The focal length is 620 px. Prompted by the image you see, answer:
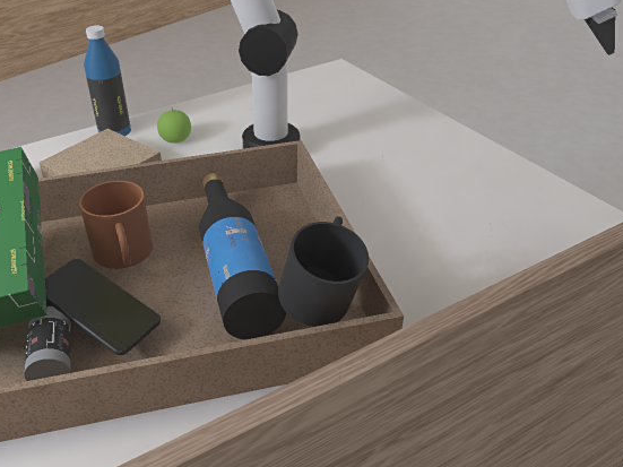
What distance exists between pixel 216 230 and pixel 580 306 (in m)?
0.424

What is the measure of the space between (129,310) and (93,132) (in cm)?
54.7

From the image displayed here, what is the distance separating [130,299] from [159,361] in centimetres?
14.8

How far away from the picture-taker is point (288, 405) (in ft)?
1.455

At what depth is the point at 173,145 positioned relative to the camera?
111.1 cm

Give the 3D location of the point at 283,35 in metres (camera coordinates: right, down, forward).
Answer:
(-0.044, -0.301, 0.940)

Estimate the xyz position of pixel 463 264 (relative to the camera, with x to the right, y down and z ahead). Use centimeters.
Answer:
(20.5, 4.2, 86.4)

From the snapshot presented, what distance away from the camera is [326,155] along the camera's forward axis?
1.088 metres

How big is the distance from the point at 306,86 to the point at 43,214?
2.082 feet

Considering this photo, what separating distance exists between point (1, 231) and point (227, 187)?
0.377m

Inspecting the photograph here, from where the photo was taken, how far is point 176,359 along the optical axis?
0.617 metres

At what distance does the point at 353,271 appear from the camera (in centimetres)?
70.7

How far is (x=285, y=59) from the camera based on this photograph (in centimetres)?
94.9

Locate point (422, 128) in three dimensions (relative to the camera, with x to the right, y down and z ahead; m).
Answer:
(0.203, -0.195, 1.169)

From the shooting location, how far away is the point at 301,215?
941mm

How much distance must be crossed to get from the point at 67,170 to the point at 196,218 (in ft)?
0.774

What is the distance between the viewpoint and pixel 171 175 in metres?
0.935

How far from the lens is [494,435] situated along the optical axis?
0.703m
